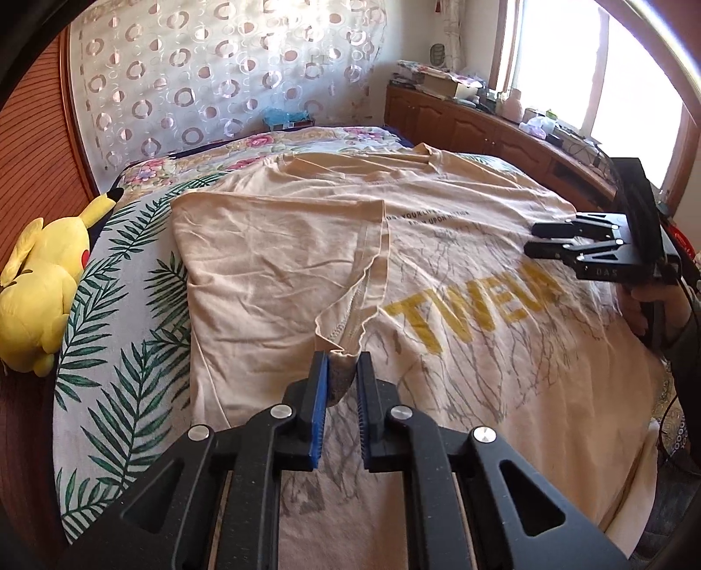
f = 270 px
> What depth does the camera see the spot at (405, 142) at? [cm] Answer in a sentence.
Relative to the camera, the spot at (405, 142) sits at a depth of 120.9 cm.
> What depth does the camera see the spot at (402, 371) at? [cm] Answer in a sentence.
Relative to the camera, the spot at (402, 371) sits at a depth of 13.7 cm.
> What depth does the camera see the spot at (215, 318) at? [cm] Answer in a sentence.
Relative to the camera, the spot at (215, 318) sits at a depth of 14.3 cm.
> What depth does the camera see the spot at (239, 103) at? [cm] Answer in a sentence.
Relative to the camera, the spot at (239, 103) sits at a depth of 138.3 cm.
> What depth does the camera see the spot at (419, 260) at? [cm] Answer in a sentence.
Relative to the camera, the spot at (419, 260) sits at a depth of 19.7 cm.
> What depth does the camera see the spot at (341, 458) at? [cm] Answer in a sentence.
Relative to the camera, the spot at (341, 458) sits at a depth of 10.7 cm.
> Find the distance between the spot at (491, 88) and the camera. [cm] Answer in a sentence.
Judging by eye, the spot at (491, 88) is 122.8 cm from the camera.
